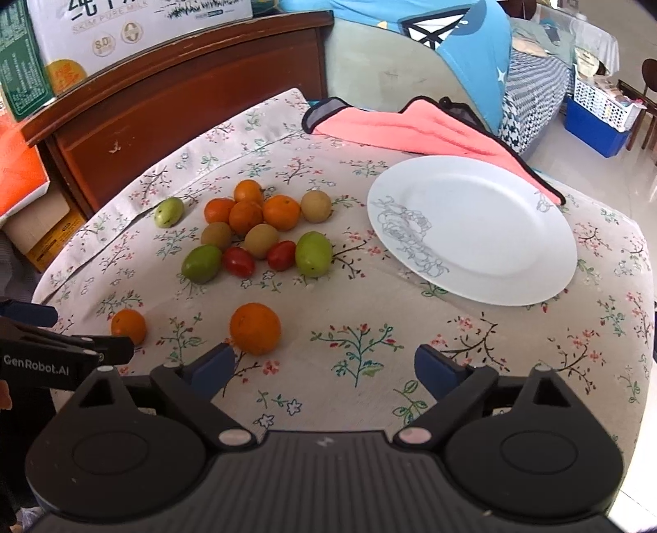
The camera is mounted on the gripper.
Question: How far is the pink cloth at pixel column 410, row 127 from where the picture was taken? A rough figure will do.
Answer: ~34 cm

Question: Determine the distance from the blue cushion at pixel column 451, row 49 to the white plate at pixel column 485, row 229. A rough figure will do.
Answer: ~27 cm

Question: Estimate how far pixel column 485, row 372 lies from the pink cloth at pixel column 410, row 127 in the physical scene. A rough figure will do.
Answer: ~34 cm

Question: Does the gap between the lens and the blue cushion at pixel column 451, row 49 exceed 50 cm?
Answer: no

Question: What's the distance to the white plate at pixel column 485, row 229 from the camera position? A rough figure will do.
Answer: ~25 cm

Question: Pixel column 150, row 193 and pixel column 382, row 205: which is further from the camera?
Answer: pixel column 150, row 193

